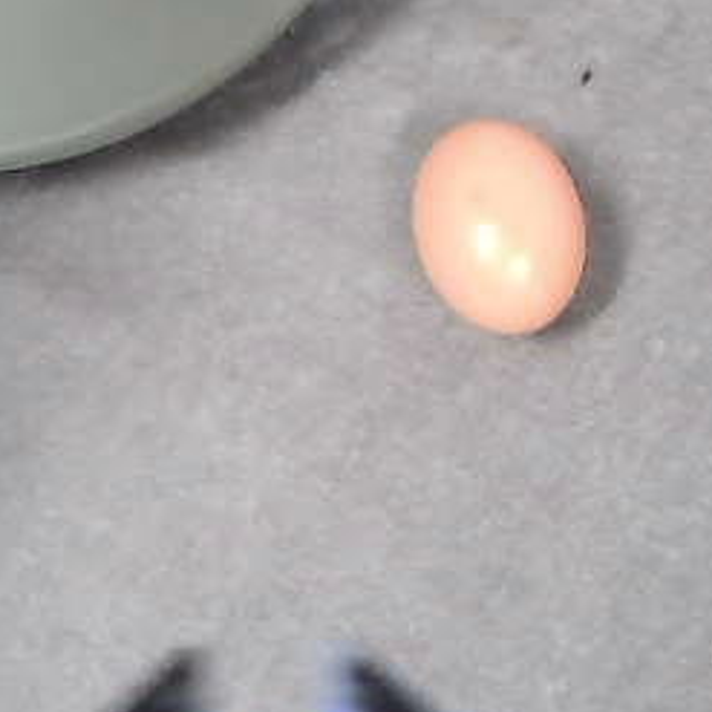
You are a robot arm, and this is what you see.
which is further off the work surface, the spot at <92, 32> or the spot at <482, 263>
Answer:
the spot at <92, 32>
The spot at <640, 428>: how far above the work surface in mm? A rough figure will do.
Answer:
0 mm
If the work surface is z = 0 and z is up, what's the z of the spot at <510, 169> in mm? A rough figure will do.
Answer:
33 mm
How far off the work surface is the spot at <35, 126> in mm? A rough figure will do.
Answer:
43 mm
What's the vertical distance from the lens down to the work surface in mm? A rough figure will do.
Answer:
333 mm
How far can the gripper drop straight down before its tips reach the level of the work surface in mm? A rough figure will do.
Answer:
199 mm
